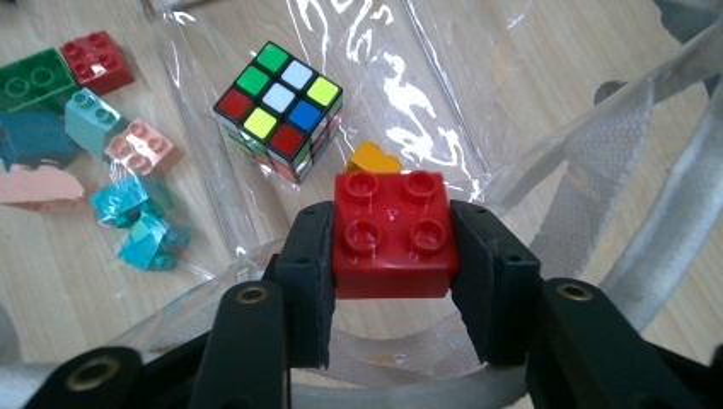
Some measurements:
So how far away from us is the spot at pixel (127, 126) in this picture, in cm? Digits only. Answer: 24.3
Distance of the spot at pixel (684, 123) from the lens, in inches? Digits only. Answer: 12.4
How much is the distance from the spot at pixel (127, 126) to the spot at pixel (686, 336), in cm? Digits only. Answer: 42.8
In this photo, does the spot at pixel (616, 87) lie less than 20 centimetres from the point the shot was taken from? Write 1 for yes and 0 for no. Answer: 0
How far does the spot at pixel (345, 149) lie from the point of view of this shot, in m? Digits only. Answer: 0.276
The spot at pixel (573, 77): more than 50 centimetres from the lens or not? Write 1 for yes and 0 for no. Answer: 0
